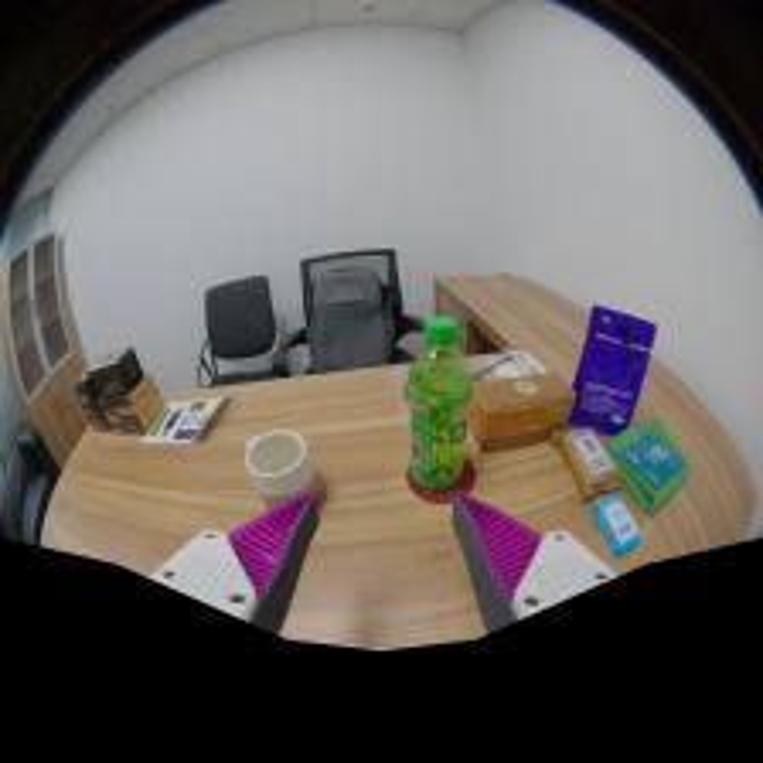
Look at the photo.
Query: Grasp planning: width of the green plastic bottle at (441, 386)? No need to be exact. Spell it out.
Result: Fifty-five millimetres
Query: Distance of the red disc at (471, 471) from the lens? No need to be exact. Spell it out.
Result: Three hundred fifty-four millimetres
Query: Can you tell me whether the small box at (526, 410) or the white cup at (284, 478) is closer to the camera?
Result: The white cup
